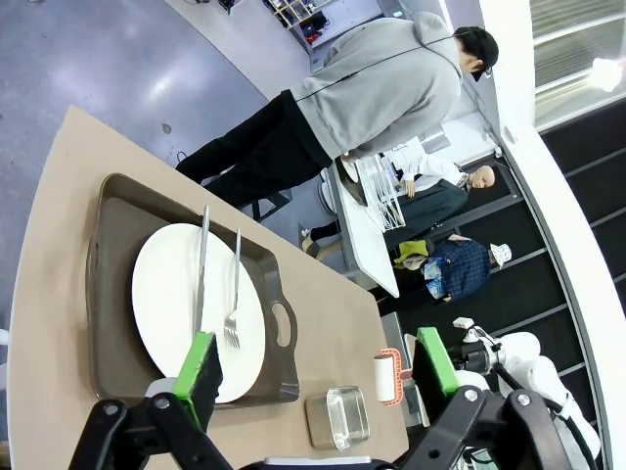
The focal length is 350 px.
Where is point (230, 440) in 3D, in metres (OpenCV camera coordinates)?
(-0.114, 0.277, 0.430)

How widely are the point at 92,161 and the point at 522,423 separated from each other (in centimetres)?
49.4

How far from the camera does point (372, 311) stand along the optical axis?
121.5cm

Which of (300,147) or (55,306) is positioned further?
(300,147)

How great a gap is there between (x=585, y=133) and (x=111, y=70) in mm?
5280

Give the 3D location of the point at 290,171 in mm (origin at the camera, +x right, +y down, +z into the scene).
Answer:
(-80, -243, 1243)

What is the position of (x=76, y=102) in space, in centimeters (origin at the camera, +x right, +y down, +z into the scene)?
(-105.3, -61.6, 125.4)

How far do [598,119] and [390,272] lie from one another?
4.418 metres

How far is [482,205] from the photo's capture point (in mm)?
4305

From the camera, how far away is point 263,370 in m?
0.557

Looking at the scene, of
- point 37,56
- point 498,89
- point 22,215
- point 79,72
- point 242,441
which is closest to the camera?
point 242,441

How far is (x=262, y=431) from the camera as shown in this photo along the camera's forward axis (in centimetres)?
49.6

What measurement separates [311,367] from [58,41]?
1779mm

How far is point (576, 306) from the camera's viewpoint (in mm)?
3257

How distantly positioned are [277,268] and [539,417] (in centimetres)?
62.1

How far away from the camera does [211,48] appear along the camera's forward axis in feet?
8.607

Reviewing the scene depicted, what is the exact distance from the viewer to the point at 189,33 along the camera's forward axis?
2361 mm

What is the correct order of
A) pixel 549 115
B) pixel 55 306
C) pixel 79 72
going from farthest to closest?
pixel 549 115
pixel 79 72
pixel 55 306

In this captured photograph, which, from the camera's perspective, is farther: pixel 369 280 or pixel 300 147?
pixel 369 280

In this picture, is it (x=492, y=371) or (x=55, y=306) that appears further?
(x=492, y=371)

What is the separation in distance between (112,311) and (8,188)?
40.15 inches

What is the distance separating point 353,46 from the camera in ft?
3.623

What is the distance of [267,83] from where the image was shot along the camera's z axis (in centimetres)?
344.7
